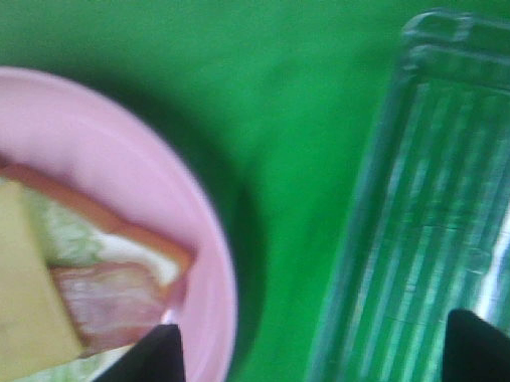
Input: I need to center on the plate near (52, 125). Shift left or right?
Output: left
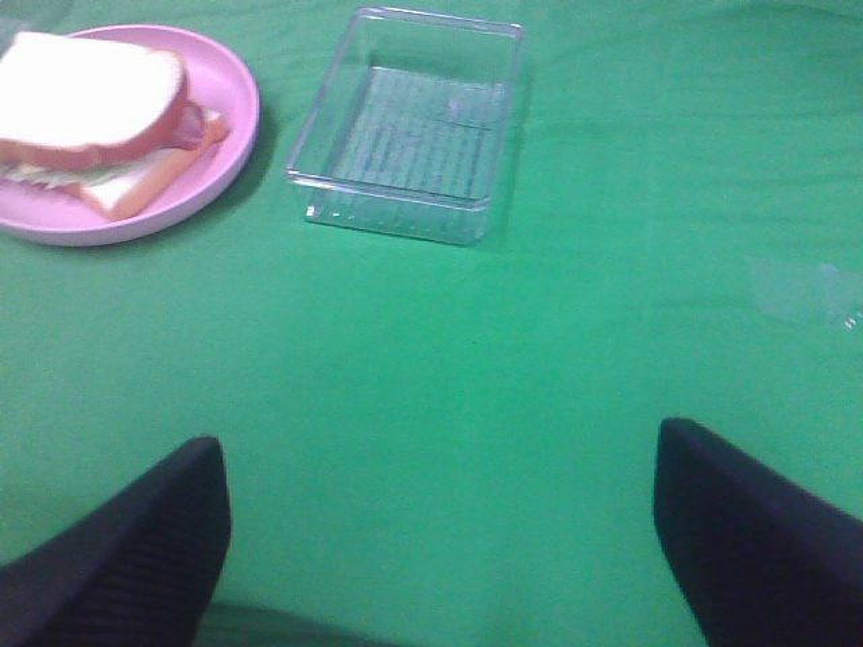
Input: I need to center on the plate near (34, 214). Shift left or right?
Output: left
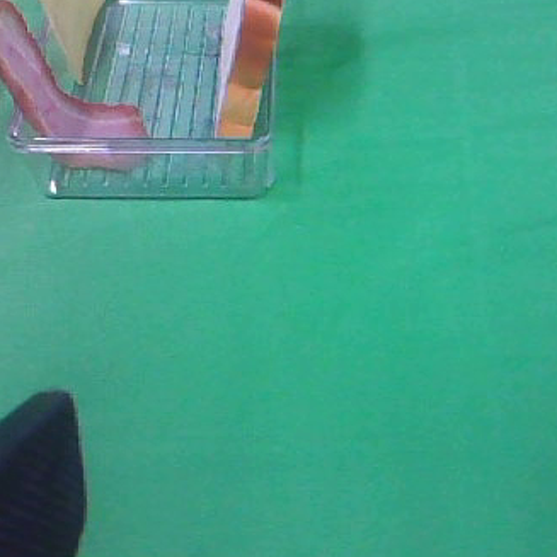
Input: I need to center on the bacon strip near (57, 113). Shift left or right?
Output: left
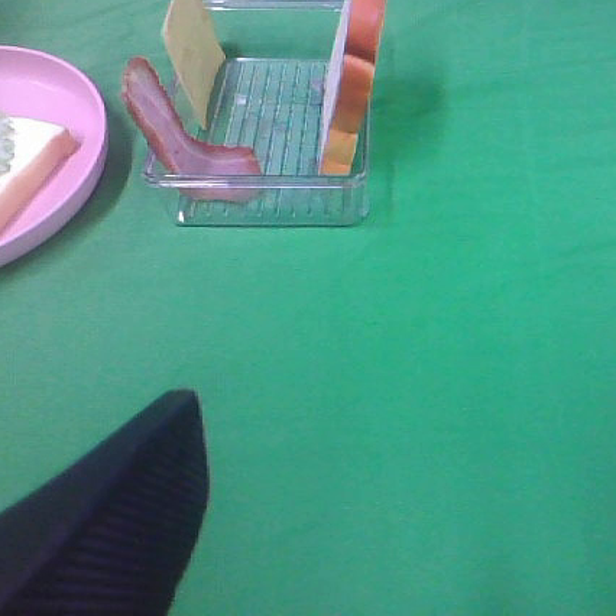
Input: I need to center on the bacon strip near (184, 154). Shift left or right?
Output: left
